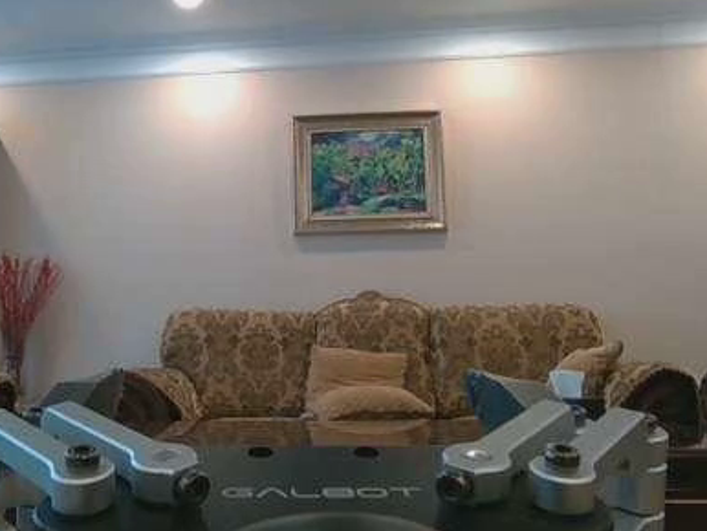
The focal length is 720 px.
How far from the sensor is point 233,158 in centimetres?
396.8

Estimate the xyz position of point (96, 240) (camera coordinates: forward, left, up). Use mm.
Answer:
(3890, 1429, 134)

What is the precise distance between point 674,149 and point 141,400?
118.14 inches

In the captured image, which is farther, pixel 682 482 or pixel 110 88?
pixel 110 88

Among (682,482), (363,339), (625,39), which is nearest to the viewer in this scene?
(682,482)

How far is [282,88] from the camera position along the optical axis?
4031 mm

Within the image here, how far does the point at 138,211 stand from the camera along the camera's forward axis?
3920 millimetres

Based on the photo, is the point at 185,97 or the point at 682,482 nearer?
the point at 682,482

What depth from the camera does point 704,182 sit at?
396.2cm

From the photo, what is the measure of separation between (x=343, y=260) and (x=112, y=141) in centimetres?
148.5

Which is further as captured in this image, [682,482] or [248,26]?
[248,26]

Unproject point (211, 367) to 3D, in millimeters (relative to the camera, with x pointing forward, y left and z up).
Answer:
(3464, 684, -491)

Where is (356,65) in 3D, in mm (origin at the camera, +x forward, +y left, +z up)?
(4055, -16, 1133)

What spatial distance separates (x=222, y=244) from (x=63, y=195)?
974 millimetres

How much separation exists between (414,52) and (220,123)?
116.2cm

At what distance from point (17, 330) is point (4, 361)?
17.2 cm

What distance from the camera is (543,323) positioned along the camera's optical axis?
353.0 cm

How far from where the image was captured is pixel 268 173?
12.988ft

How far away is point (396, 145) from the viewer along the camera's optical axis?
3962 millimetres

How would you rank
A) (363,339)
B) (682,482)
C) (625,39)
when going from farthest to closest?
1. (625,39)
2. (363,339)
3. (682,482)

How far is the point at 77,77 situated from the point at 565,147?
9.105ft

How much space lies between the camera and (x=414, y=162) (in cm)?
395.4

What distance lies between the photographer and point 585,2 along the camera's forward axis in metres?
4.009
